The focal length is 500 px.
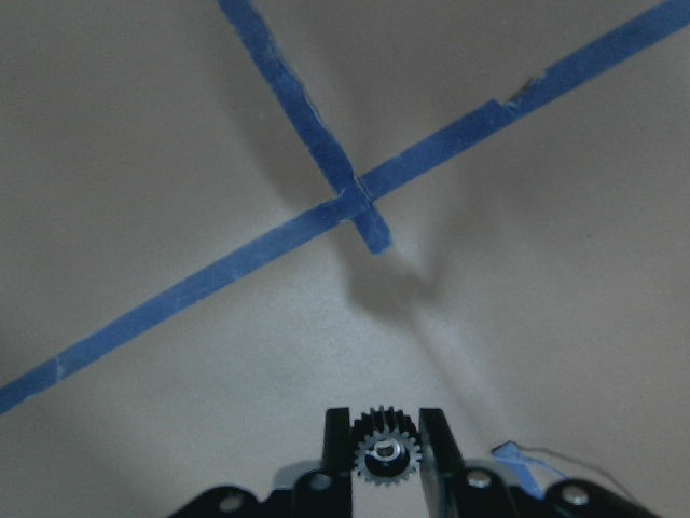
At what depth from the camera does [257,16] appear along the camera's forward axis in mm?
152

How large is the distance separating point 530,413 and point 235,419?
0.398ft

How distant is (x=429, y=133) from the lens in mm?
163

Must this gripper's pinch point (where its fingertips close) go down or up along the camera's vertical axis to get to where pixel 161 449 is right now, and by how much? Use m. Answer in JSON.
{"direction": "down", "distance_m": 0.025}

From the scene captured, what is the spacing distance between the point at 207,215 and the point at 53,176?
0.06 metres

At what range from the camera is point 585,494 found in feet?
0.35

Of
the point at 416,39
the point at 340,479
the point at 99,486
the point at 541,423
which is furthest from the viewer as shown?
the point at 99,486

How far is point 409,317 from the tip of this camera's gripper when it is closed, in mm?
47

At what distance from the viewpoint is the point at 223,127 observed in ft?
0.54

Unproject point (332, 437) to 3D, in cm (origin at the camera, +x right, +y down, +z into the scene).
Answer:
(-0.4, 4.8, 13.5)

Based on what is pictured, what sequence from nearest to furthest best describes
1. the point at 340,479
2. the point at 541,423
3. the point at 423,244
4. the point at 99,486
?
the point at 340,479
the point at 423,244
the point at 541,423
the point at 99,486

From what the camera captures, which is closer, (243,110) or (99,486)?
(243,110)

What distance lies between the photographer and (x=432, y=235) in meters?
0.18

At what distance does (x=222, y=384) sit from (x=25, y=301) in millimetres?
82

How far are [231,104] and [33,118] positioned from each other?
6.7 cm

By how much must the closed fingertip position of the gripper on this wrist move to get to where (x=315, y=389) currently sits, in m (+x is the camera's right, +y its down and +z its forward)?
(-0.025, -0.005, 0.042)

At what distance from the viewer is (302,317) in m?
0.19

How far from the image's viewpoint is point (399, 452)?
0.15 m

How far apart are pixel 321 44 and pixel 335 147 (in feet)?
0.10

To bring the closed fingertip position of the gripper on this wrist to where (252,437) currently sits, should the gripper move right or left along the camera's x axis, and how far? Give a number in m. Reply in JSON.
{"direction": "left", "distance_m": 0.052}

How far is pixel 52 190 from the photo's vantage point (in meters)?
0.17

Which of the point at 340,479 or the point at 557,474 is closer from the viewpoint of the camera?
the point at 340,479

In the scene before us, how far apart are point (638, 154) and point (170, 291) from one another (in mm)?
170

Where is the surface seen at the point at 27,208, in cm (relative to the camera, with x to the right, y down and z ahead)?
(-11.4, -1.8, 17.8)

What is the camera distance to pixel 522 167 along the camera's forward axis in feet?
0.55

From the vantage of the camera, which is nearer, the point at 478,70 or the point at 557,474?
the point at 478,70

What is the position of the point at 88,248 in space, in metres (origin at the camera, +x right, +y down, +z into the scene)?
(-0.094, -0.004, 0.183)
